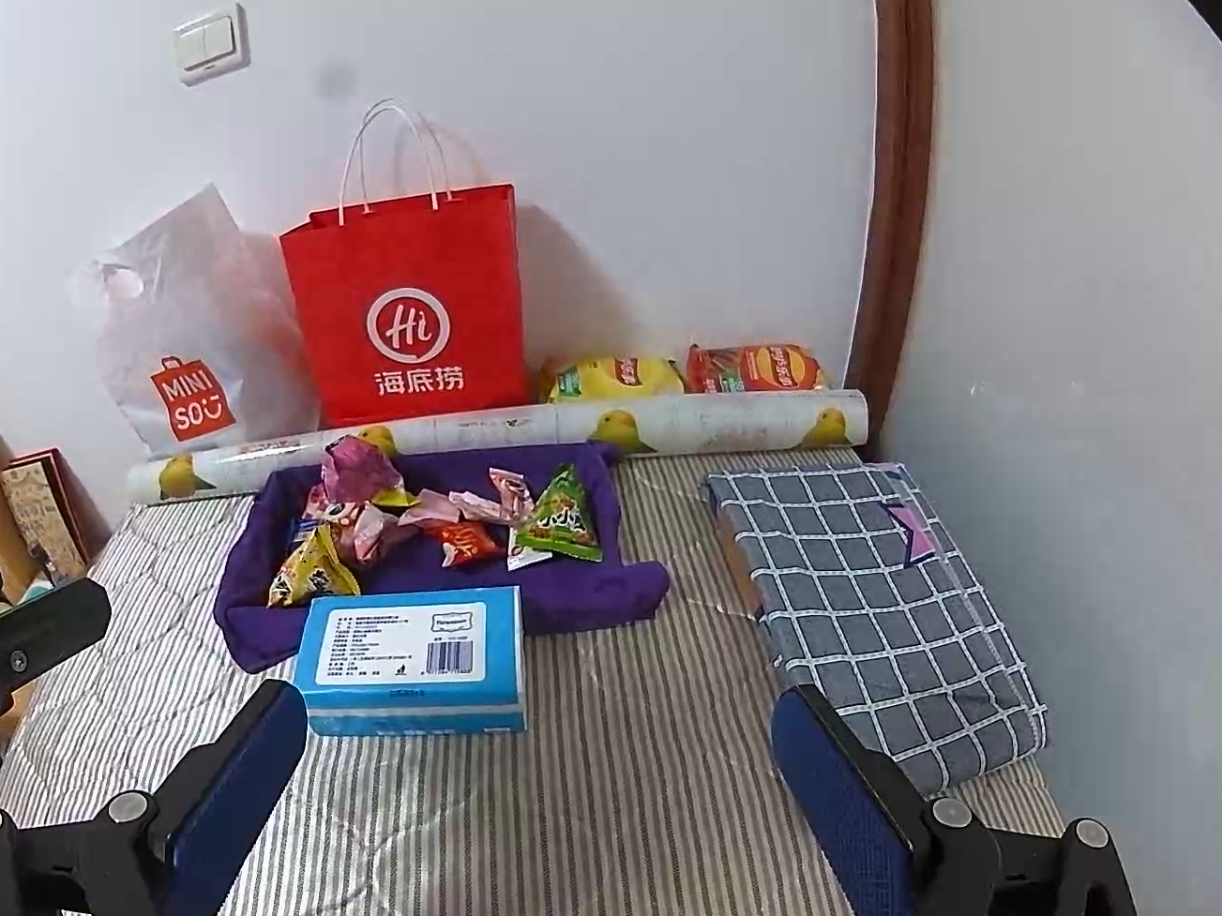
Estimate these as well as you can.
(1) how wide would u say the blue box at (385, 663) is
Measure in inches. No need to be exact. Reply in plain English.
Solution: A gripper closing on the blue box at (385, 663) needs an opening of about 4 inches.
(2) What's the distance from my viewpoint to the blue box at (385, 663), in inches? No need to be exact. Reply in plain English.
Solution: Looking through the camera, the blue box at (385, 663) is about 14 inches away.
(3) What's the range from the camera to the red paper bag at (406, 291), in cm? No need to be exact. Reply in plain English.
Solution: The distance between the lens and the red paper bag at (406, 291) is 52 centimeters.
